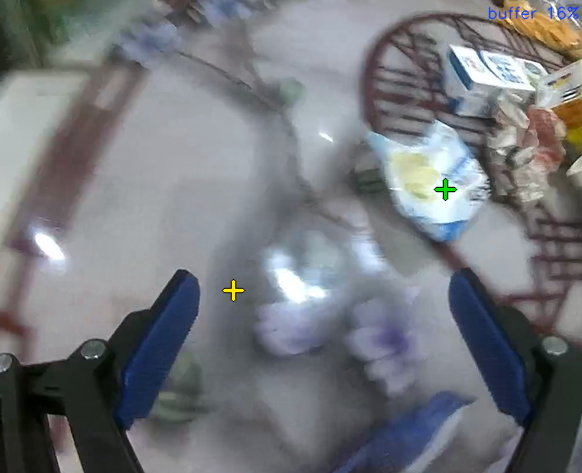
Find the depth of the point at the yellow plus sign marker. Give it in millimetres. About 189 millimetres
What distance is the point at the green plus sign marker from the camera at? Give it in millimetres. About 213 millimetres
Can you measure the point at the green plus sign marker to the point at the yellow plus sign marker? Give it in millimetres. About 142 millimetres
